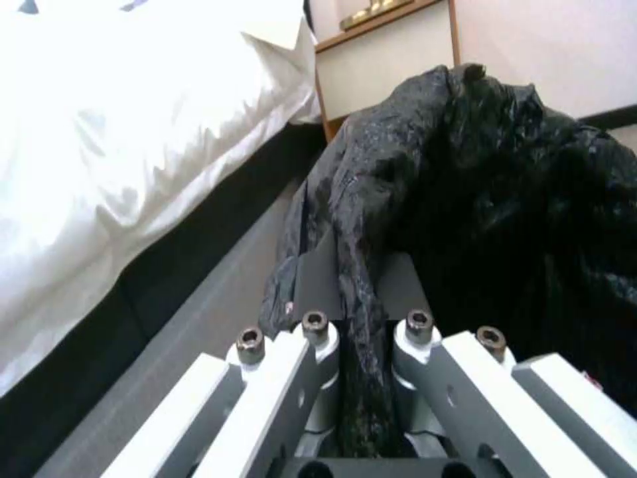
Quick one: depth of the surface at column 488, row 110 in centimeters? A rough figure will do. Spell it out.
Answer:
Seventeen centimetres
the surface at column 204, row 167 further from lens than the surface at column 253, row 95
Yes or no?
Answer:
No
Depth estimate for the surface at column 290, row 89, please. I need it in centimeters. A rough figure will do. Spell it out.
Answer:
Eighty-one centimetres
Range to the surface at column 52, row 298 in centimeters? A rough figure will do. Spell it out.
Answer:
Thirty-four centimetres
